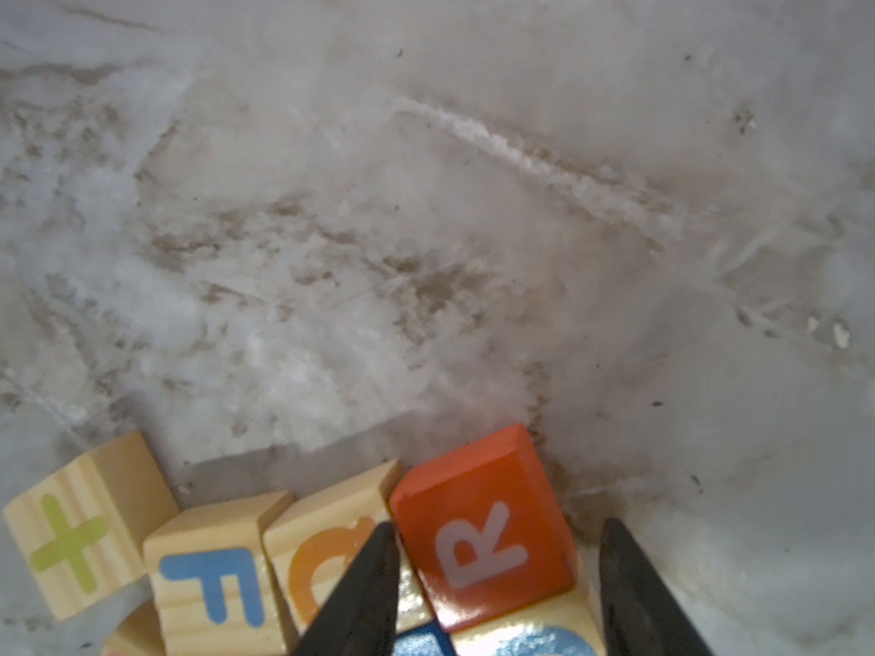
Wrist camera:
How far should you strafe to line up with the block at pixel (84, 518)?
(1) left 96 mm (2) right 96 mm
(1)
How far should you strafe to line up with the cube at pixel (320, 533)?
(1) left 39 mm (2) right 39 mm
(1)
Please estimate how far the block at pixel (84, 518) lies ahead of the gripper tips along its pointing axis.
11 mm
